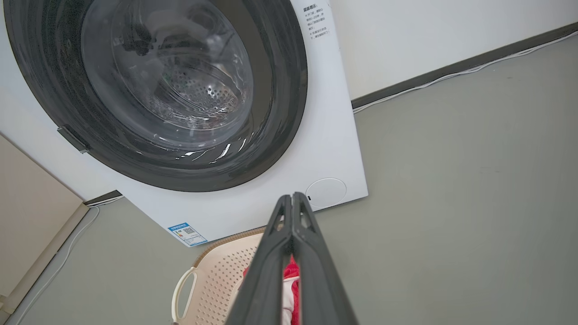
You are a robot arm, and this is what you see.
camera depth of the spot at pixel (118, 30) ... 35.2 centimeters
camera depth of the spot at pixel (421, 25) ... 75.2 centimeters
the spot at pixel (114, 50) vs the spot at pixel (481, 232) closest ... the spot at pixel (114, 50)
